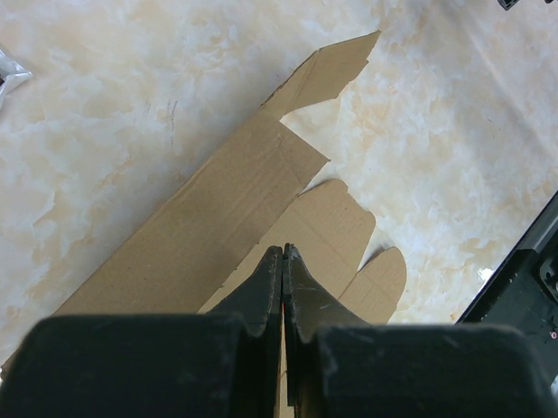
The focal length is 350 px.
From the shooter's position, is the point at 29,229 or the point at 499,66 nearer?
the point at 29,229

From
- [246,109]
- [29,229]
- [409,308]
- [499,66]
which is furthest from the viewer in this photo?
[499,66]

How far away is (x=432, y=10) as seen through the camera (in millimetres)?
363

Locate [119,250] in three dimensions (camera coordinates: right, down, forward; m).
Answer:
(-0.077, 0.020, 0.169)

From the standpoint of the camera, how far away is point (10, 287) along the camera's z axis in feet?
0.745

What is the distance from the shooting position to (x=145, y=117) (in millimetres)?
262

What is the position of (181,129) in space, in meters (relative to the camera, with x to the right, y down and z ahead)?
(-0.074, -0.061, 0.270)

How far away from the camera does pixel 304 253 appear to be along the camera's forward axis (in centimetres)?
29.4

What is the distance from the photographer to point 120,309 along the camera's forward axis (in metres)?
0.164

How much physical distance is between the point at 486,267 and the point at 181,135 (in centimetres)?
32.5

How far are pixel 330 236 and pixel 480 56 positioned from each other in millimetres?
271

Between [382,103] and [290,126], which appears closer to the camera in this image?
[290,126]

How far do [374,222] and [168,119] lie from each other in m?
0.194

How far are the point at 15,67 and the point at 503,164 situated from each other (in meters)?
0.443

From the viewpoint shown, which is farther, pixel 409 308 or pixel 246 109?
pixel 409 308

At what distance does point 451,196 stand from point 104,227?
0.316 meters

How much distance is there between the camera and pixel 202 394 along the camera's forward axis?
0.098ft

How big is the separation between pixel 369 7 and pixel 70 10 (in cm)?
25.7

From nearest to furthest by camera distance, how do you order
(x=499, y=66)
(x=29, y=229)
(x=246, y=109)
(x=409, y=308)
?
(x=29, y=229) → (x=246, y=109) → (x=409, y=308) → (x=499, y=66)

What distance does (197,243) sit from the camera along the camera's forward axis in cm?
17.6

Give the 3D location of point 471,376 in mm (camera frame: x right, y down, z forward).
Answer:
(17, 15, 30)

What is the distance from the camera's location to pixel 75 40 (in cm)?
25.0

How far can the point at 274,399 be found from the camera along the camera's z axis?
0.068 m
